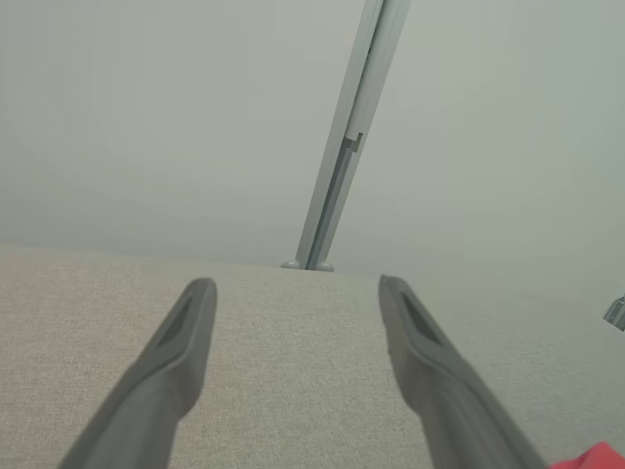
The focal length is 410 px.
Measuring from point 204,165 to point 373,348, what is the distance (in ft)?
1.433

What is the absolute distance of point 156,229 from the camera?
2.221 feet

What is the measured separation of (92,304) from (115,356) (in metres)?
0.069

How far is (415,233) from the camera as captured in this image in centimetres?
85.5

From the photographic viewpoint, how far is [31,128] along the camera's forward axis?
560 mm

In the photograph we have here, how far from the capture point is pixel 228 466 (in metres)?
0.211

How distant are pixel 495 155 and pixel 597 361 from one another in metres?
0.486

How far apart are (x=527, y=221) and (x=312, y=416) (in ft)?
2.743

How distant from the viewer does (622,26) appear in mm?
784

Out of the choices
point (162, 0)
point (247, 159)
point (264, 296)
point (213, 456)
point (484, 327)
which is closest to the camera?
point (213, 456)

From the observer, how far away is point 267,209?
0.728 metres

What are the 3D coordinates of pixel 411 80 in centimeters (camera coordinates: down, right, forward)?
(-26.2, 16.9, 71.8)

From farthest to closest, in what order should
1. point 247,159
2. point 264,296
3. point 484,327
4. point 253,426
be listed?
point 247,159
point 484,327
point 264,296
point 253,426

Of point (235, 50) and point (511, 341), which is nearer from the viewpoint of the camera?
point (511, 341)

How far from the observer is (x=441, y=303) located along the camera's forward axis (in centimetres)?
48.2

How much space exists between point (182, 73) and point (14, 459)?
536 mm

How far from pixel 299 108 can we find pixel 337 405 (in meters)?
0.513

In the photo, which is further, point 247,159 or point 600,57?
point 600,57

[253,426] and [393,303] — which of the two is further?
[253,426]

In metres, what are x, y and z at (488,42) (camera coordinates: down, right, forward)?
(-0.330, 0.303, 0.727)

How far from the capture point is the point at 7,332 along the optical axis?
0.259m

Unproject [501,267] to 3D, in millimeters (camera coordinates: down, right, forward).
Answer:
(78, 445, 967)

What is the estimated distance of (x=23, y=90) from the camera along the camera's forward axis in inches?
21.22
